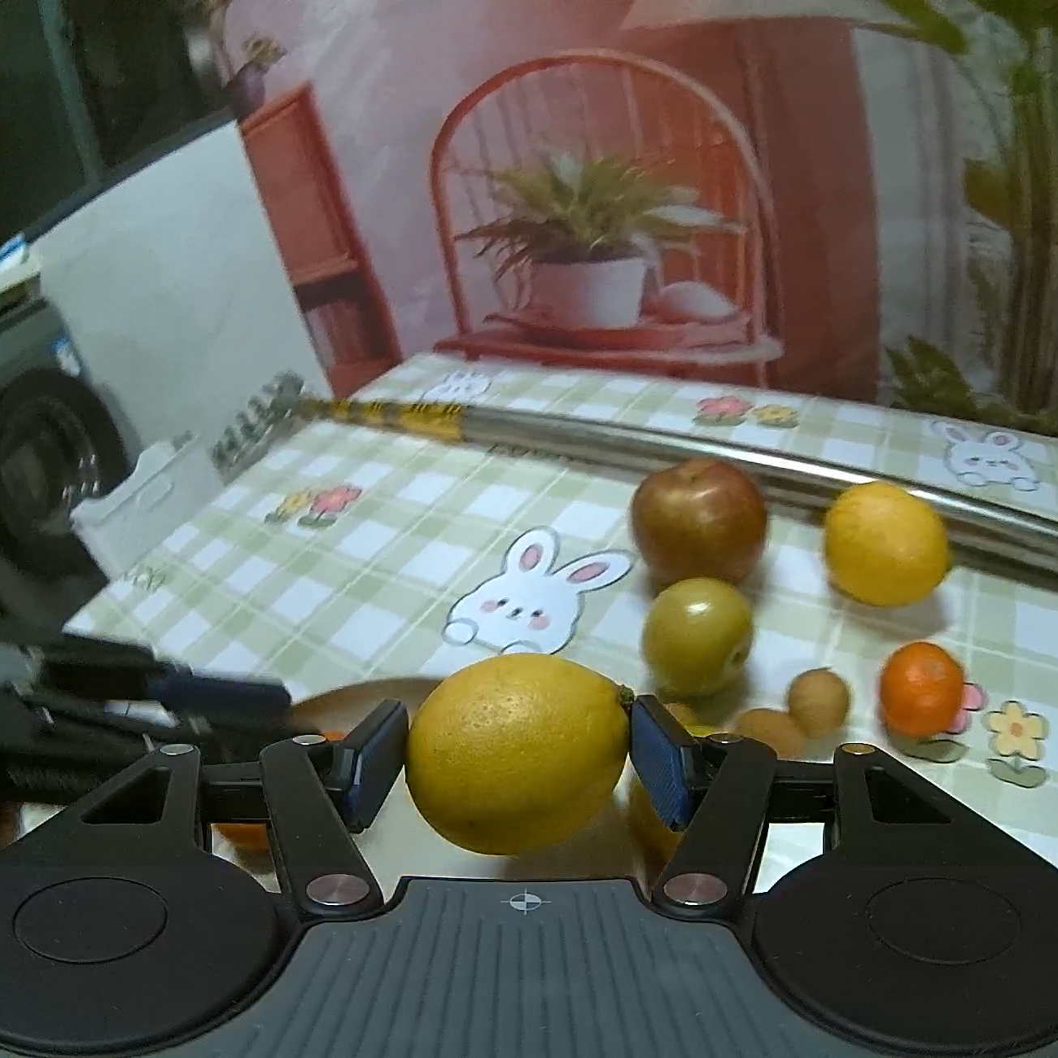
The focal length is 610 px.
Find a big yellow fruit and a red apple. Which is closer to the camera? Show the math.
Big yellow fruit: at (516, 751), depth: about 12.0 cm
Red apple: at (697, 516), depth: about 25.6 cm
Compare the depths: 12.0 < 25.6
Closer to the camera: big yellow fruit
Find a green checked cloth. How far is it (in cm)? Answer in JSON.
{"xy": [331, 585], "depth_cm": 36.6}
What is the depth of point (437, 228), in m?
0.689
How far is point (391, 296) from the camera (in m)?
0.797
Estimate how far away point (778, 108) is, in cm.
41.3
